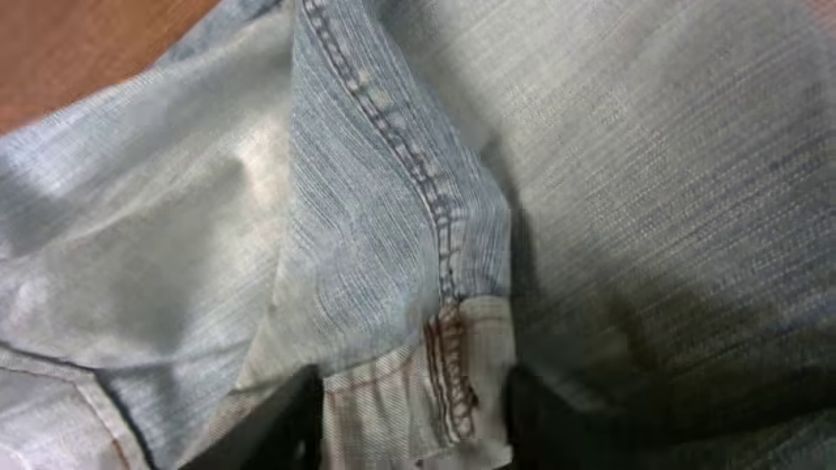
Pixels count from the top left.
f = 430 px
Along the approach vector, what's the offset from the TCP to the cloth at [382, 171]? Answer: 3.7 centimetres
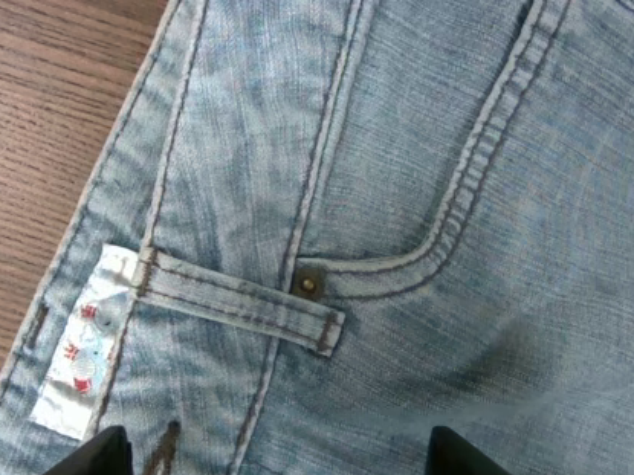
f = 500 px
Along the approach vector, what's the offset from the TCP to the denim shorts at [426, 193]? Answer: 7.4 centimetres
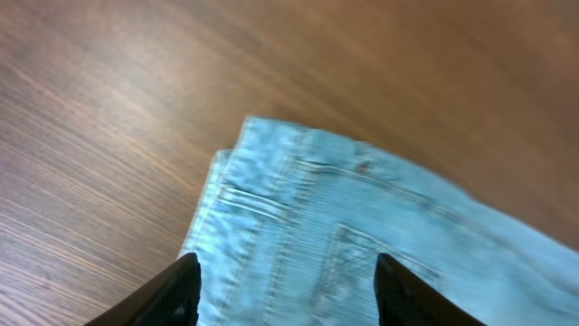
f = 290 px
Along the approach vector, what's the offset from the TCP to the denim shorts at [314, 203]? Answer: 14.4 centimetres
